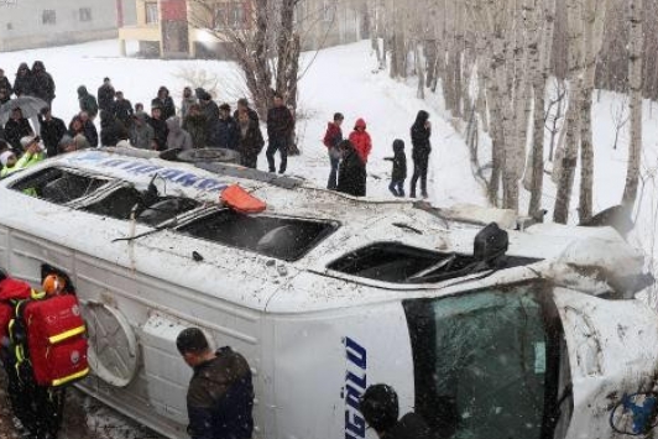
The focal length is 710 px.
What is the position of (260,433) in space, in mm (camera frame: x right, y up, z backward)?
(-394, -1225, -4028)

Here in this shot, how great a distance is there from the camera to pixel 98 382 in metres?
5.04

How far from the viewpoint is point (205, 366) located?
11.3 feet

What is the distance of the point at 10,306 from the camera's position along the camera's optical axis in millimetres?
4285

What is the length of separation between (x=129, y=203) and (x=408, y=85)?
84.5ft

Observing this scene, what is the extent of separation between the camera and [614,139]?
21.6m

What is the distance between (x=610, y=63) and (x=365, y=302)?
93.1ft

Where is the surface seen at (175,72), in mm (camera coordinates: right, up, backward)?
(-5145, 4915, -23481)

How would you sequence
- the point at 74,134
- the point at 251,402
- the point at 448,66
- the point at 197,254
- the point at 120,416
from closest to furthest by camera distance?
the point at 251,402 → the point at 197,254 → the point at 120,416 → the point at 74,134 → the point at 448,66

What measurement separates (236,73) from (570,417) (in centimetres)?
2005

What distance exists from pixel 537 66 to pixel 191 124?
674 centimetres

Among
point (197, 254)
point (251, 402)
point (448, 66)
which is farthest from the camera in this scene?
point (448, 66)

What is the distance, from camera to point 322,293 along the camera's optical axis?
3801 mm

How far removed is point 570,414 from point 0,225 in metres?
4.33

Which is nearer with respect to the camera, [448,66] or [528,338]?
[528,338]

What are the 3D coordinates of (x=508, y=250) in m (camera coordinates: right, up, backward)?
(1.08, -0.19, -4.25)

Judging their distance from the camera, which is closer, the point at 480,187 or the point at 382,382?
the point at 382,382

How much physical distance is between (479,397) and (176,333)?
1777 mm

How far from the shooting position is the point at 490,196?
1315 centimetres

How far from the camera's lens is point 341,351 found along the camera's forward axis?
370 centimetres

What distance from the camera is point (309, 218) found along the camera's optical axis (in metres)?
4.71

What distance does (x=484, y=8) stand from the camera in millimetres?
14090

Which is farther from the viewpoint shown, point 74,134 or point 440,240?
point 74,134
